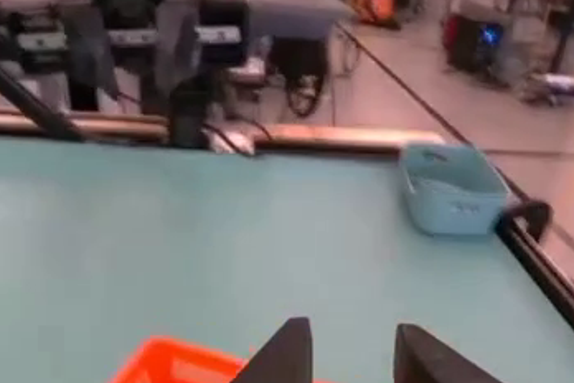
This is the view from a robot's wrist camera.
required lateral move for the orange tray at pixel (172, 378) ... left
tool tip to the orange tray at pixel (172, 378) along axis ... 20 centimeters
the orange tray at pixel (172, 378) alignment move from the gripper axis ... 9 centimeters left and 14 centimeters down
